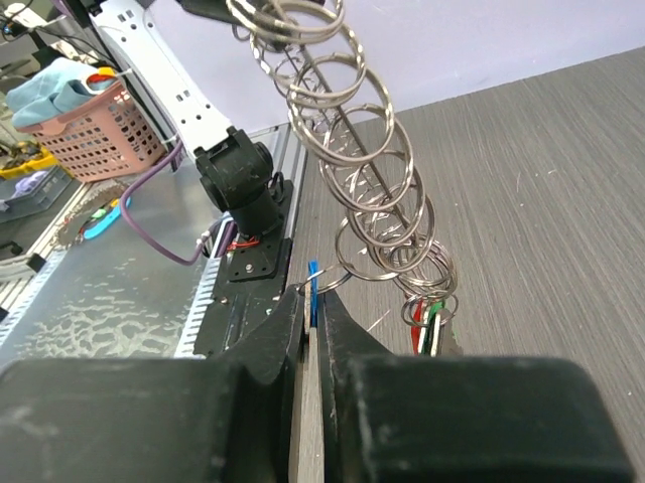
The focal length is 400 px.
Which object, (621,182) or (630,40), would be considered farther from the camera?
(630,40)

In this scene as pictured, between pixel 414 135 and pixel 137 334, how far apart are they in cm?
49.9

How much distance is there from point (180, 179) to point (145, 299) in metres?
0.312

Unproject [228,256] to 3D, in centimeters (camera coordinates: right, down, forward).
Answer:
(-12.6, 1.4, 56.3)

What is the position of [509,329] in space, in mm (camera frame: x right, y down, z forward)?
(176, 76, 359)

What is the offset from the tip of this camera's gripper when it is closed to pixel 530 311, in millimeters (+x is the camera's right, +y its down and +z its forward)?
(200, 43, 215)

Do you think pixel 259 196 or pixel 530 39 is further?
pixel 530 39

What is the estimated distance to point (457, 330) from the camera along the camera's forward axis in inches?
14.80

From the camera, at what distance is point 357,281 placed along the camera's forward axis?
461 millimetres

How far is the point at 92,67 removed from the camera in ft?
2.575

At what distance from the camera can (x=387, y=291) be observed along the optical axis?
0.435m

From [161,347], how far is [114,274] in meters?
0.214

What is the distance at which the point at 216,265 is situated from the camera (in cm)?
56.0

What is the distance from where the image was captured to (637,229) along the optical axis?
385mm

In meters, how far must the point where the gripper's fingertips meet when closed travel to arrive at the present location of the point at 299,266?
0.360

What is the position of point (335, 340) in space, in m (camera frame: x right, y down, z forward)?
(0.004, 0.022, 0.091)

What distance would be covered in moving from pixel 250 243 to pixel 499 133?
386 millimetres

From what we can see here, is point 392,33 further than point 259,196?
Yes

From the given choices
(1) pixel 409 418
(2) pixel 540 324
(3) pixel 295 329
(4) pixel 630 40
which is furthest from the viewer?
(4) pixel 630 40

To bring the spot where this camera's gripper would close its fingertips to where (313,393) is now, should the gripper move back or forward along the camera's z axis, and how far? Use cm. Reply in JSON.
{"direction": "forward", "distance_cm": 23.0}

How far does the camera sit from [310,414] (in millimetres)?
367

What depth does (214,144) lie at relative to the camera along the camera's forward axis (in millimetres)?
465

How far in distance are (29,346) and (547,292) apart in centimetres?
67.7

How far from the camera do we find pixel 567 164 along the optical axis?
0.475 m

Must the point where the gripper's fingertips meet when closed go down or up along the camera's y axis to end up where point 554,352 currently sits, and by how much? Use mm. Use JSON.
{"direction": "down", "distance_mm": 73}

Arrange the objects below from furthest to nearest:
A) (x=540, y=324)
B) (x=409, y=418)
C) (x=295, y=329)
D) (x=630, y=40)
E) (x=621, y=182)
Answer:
(x=630, y=40), (x=621, y=182), (x=540, y=324), (x=295, y=329), (x=409, y=418)

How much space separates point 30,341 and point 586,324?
0.704 meters
